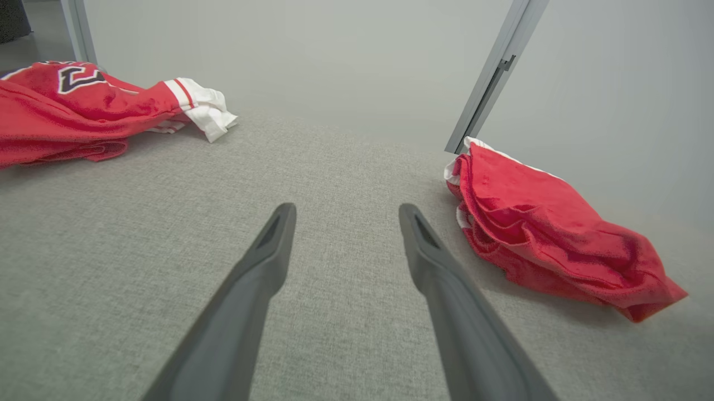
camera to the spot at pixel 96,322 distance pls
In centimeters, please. approximately 14.1 cm
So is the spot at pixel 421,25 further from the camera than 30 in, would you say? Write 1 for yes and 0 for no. 0
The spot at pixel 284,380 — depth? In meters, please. approximately 0.140 m
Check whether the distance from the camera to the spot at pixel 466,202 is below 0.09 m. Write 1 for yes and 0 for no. 0
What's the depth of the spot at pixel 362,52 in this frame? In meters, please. approximately 0.622 m
